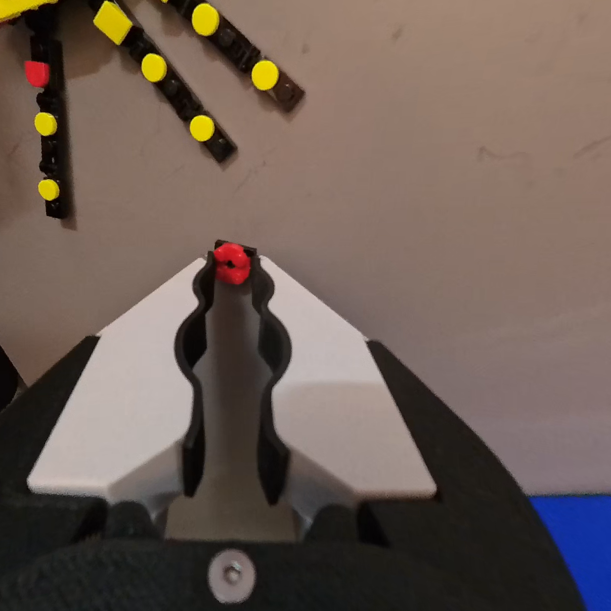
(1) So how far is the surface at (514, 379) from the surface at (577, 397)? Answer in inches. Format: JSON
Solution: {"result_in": 0.8}
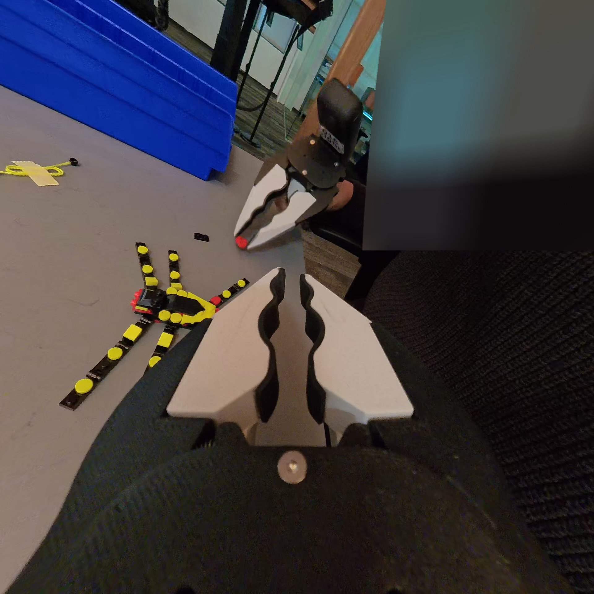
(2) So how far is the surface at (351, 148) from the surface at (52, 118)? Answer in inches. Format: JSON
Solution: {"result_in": 13.8}
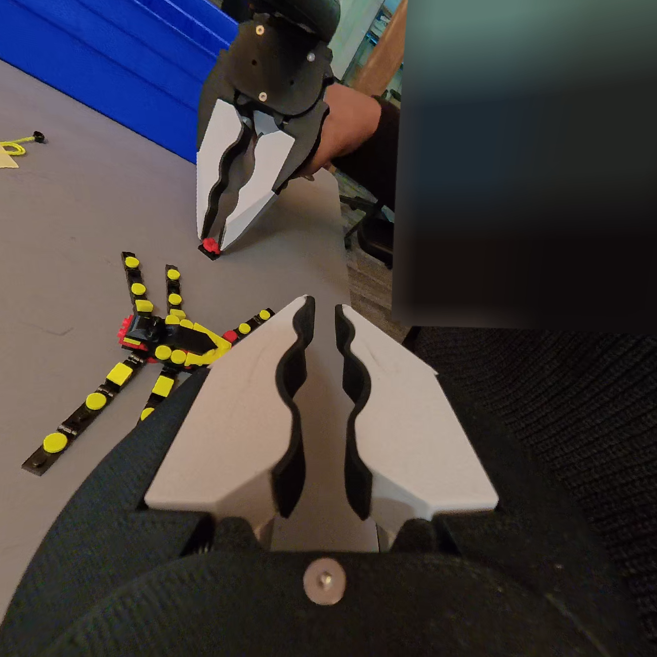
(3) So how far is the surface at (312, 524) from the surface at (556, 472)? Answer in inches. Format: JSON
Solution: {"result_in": 5.3}
